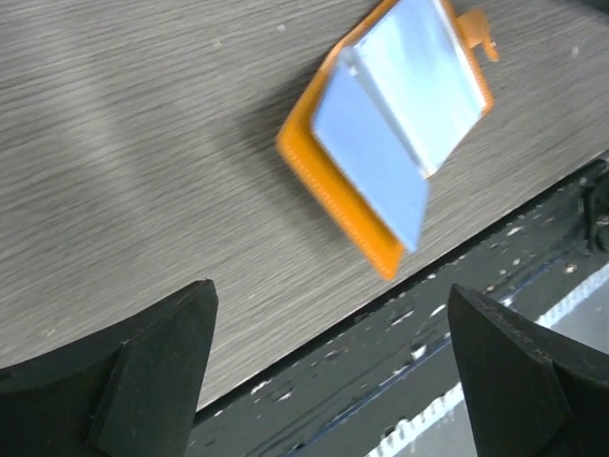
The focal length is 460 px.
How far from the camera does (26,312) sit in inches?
8.18

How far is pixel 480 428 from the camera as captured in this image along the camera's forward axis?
0.110 m

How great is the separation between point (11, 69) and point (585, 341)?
0.514 meters

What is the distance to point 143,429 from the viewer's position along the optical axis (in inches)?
3.75

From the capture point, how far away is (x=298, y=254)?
10.51 inches

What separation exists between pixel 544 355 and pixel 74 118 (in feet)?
0.640

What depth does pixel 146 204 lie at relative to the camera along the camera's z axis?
0.221 m

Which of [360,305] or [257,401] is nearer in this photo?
[257,401]

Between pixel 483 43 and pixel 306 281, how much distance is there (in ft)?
0.583

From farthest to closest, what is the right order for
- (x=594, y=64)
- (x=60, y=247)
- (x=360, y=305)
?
(x=594, y=64)
(x=360, y=305)
(x=60, y=247)

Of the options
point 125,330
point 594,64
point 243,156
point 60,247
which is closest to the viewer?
point 125,330

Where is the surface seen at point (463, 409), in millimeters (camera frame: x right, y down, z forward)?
(133, 151, 375)

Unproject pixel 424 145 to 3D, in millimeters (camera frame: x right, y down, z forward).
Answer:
(73, -50, 277)

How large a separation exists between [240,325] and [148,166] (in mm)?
99

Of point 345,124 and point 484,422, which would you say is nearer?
point 484,422

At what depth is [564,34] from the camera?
33.4 centimetres

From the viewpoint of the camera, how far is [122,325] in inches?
4.14

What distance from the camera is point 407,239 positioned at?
24.5 cm

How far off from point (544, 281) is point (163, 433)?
1.214 ft

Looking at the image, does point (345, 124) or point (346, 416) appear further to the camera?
point (346, 416)

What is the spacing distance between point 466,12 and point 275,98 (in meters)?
0.144

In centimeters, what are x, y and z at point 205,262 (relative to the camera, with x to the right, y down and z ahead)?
(-5.0, 1.7, 24.1)

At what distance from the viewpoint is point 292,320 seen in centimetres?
27.5
